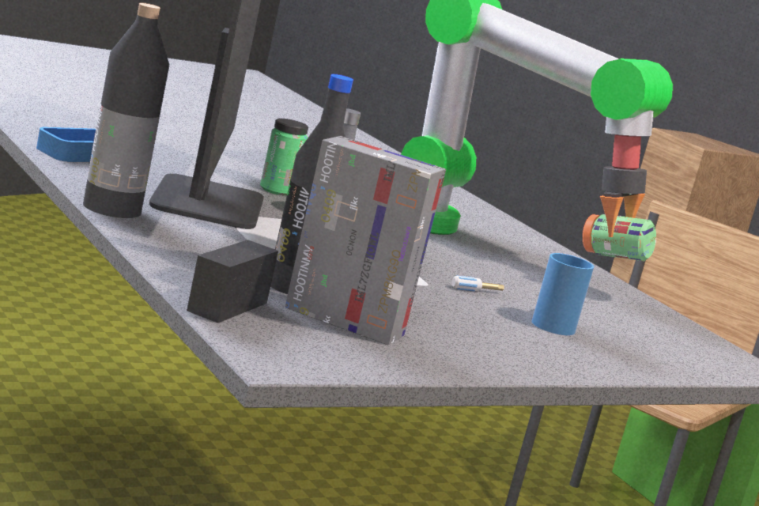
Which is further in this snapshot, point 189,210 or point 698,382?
point 189,210

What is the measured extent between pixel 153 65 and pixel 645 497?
242.7 cm

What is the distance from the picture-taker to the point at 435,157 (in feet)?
7.631

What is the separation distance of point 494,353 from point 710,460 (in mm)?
2063

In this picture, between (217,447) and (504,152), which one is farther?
(504,152)

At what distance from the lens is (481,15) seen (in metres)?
2.272

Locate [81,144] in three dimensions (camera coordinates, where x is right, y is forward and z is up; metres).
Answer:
(-0.496, 2.264, 0.181)

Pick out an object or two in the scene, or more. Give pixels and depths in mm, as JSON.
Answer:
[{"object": "jar", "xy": [282, 154], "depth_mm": 2348}, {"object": "screwdriver", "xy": [473, 284], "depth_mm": 2069}]

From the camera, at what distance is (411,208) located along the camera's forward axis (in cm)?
171.1

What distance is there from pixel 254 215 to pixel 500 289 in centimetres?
40.9

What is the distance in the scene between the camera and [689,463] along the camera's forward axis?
3763 mm

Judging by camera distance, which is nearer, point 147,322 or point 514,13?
point 147,322

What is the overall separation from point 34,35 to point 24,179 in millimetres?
572

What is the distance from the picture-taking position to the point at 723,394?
1923 millimetres

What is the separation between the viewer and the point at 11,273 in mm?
4468

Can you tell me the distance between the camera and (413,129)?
19.073ft

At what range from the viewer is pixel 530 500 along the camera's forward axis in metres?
3.708

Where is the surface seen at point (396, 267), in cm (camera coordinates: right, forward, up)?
(2.2, 173.2, -1.9)
